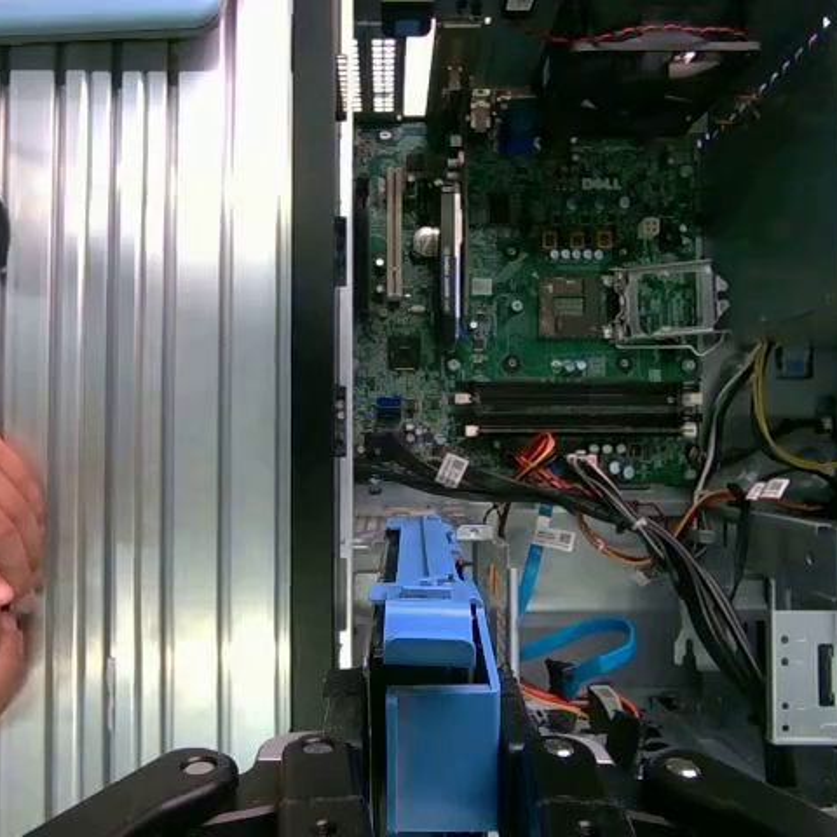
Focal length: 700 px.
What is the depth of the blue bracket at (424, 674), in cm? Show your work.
Real size ≈ 2.2 cm
Opposite edges: (382, 675), (497, 673)
Apparent size = sqrt((497 - 382)^2 + (675 - 673)^2) = 115 px
Depth = focal length * real size / apparent size = 700 * 2.2 / 115 = 13.4 cm
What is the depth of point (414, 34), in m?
0.343
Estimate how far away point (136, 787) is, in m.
0.100
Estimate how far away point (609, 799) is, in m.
0.095
